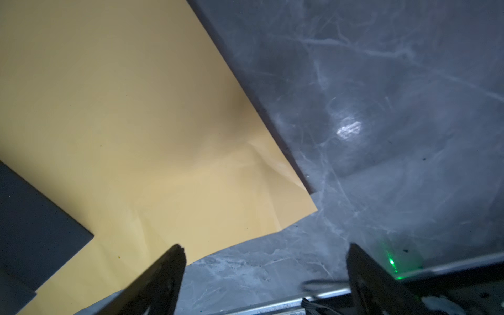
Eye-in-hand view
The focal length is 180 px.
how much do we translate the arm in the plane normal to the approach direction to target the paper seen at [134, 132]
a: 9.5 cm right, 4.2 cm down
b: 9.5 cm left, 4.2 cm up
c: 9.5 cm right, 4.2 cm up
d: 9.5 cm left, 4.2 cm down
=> b
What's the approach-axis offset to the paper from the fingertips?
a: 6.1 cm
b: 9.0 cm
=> a
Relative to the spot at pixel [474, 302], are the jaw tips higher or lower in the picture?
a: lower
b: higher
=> b
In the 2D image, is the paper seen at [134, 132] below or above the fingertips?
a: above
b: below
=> a
